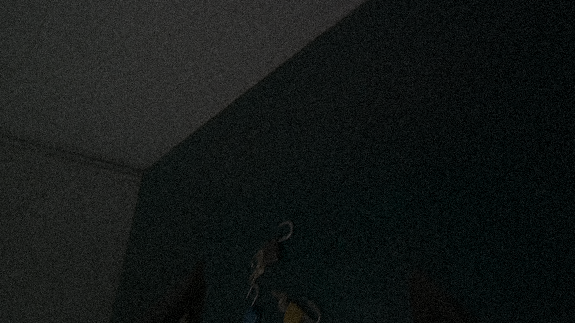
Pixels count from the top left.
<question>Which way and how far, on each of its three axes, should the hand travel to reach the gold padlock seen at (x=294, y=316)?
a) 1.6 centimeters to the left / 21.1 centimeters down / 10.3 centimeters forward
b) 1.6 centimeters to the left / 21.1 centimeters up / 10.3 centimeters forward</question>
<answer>a</answer>
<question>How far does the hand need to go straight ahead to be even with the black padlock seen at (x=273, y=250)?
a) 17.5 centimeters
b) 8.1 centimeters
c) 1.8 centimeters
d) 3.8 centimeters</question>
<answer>a</answer>
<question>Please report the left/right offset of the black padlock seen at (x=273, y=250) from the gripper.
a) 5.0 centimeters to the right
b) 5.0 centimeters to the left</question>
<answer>b</answer>
